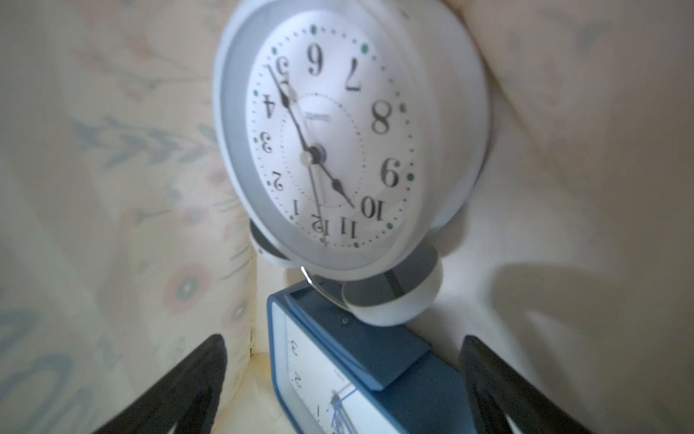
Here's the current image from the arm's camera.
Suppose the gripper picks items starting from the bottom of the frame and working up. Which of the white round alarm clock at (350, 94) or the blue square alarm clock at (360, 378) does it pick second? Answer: the white round alarm clock
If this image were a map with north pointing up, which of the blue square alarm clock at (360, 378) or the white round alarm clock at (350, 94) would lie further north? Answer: the white round alarm clock
